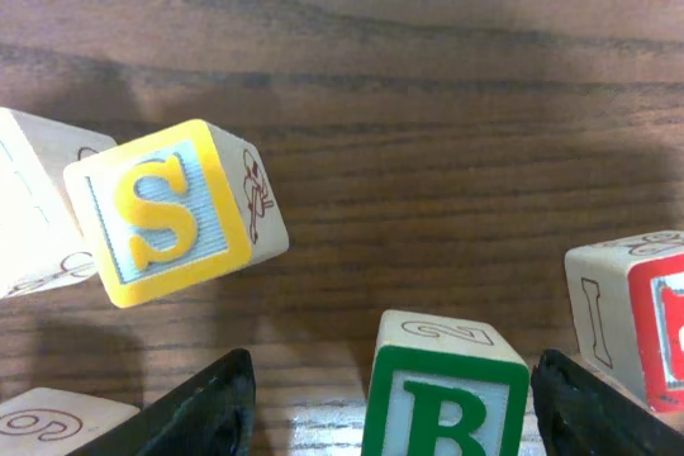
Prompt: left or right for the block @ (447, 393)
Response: For the block @ (447, 393), it's right.

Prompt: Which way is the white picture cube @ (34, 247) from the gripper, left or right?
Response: My answer: left.

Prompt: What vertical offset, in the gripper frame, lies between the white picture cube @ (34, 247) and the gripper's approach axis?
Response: 3.4 centimeters up in the wrist view.

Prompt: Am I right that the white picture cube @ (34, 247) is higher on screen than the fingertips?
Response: Yes.

